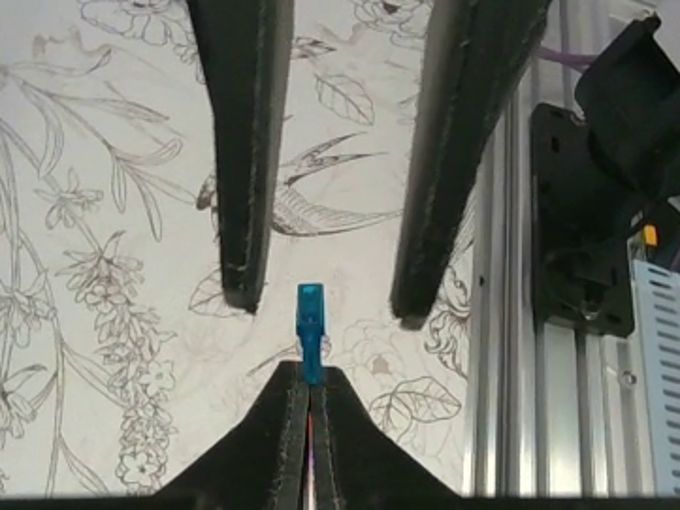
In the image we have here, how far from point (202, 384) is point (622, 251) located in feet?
1.01

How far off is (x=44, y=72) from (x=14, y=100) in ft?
0.10

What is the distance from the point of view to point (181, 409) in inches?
15.35

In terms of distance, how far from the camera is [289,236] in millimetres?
472

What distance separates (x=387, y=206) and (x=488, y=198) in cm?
8.1

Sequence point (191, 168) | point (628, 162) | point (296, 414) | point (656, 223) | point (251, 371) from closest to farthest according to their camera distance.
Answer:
point (296, 414)
point (251, 371)
point (628, 162)
point (191, 168)
point (656, 223)

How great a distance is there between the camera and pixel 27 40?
1.645 ft

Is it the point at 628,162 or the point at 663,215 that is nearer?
the point at 628,162

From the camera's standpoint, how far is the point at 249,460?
92 millimetres

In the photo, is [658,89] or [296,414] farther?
[658,89]

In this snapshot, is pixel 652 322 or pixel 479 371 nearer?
pixel 479 371

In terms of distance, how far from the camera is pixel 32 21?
512mm

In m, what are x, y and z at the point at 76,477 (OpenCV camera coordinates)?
(-0.131, 0.110, 0.356)

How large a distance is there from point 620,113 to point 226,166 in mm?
376

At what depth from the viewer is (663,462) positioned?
44.8 cm

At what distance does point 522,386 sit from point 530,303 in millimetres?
63

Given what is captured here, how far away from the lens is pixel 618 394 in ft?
1.54

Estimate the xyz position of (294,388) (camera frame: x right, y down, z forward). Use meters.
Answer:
(-0.008, 0.023, 0.125)

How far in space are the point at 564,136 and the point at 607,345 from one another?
0.566 feet

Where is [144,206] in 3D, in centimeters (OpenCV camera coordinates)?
(-12.1, -3.0, 45.4)

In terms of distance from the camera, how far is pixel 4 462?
35.1 centimetres

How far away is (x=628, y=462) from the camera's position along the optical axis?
0.44 metres

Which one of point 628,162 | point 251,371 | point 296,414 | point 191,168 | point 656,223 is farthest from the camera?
point 656,223
